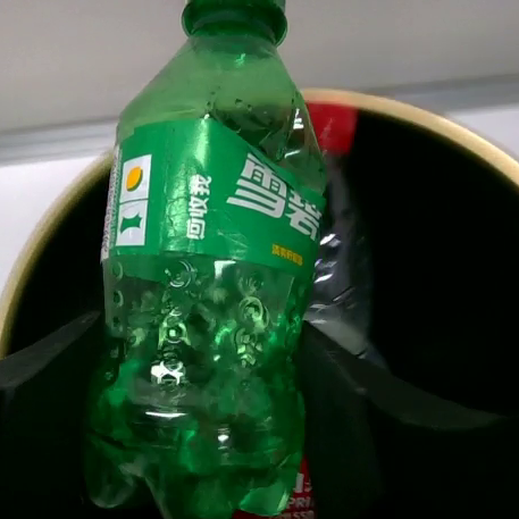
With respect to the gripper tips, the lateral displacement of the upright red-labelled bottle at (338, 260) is 57mm to the right.
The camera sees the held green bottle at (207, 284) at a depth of 119mm.
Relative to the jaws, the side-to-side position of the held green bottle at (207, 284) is 4mm to the right.
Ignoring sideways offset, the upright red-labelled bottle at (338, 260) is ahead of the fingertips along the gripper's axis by 41mm.
